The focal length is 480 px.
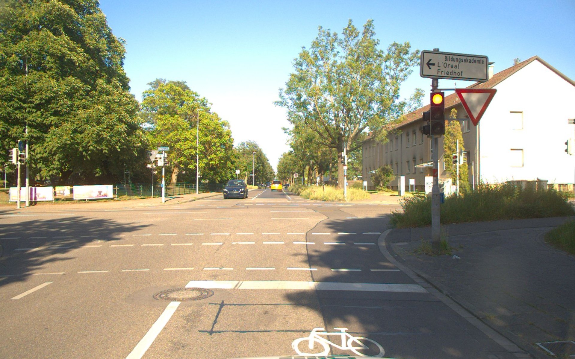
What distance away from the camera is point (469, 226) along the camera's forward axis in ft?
41.7

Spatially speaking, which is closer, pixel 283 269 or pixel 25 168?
pixel 283 269

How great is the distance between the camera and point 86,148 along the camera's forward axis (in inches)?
1166

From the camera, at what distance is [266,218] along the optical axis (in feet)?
60.5

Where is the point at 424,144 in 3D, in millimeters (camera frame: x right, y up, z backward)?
(13218, 3076, -48472)

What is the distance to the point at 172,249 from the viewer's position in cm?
1048

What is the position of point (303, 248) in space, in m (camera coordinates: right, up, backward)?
(0.25, -1.47, -10.42)

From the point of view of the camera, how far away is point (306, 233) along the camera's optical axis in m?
13.3

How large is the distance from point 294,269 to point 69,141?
23800mm

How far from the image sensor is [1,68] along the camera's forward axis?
2845cm

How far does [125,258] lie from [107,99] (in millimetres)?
22116

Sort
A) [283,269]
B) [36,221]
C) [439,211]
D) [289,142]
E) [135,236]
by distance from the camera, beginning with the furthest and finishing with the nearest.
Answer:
[289,142] > [36,221] > [439,211] > [135,236] > [283,269]

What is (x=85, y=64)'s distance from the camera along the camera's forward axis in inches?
1355

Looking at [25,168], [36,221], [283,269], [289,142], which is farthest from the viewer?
[289,142]

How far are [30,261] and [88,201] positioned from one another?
23.0 metres

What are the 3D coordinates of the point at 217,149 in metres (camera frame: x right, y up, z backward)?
(-8.16, 2.82, -52.80)

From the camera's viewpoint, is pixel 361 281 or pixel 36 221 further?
pixel 36 221

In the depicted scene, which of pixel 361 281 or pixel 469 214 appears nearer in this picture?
pixel 361 281

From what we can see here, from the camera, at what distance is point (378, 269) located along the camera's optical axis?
8180mm

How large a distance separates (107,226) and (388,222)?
30.7 feet

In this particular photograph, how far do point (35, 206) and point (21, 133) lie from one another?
427 centimetres

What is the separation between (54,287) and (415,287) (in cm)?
519

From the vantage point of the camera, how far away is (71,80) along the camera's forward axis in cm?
2966
